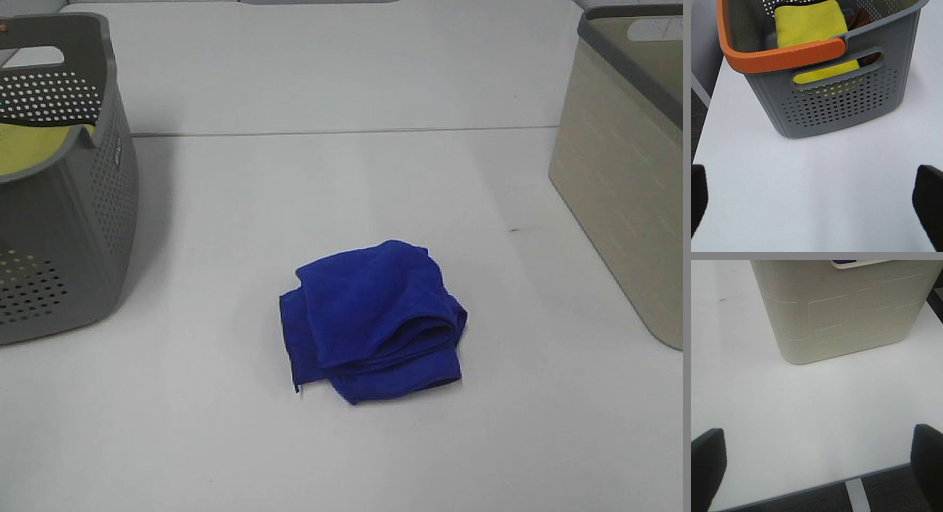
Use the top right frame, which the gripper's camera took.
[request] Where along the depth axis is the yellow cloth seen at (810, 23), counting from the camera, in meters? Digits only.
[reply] 0.494
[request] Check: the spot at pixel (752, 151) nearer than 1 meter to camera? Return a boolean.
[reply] True
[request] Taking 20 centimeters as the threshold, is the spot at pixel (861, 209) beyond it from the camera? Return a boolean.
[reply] True
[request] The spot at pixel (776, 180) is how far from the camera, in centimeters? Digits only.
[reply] 40.1
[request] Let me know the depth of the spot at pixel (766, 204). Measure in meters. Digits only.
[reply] 0.383
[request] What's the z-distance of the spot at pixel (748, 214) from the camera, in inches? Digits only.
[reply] 15.0
